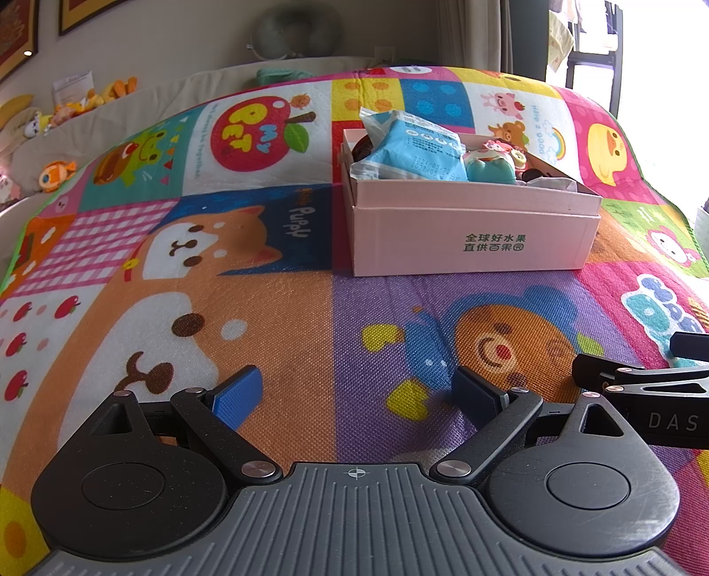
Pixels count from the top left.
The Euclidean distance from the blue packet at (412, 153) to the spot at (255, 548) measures 8.1in.
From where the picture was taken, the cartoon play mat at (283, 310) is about 7.9in away.
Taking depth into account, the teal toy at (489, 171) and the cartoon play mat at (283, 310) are 6.8in apart.
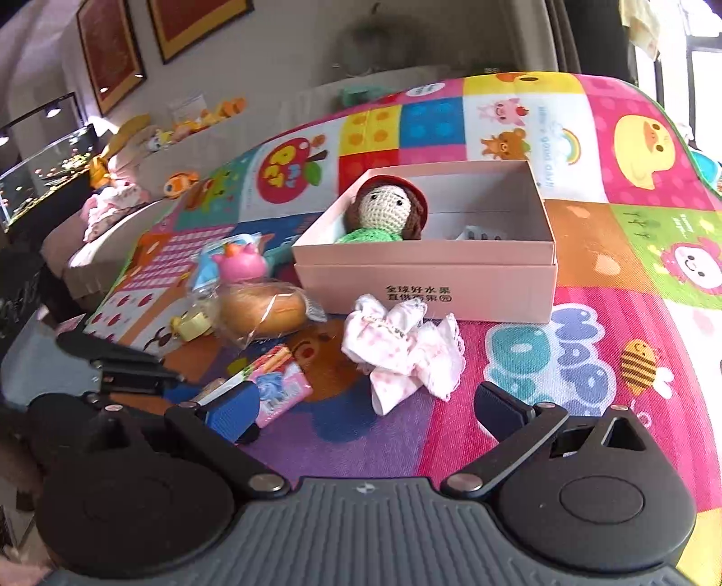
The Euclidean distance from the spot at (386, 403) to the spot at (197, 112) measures 74.1in.
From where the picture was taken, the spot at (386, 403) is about 7.5in away.
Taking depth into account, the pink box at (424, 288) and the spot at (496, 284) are 2.0in apart.
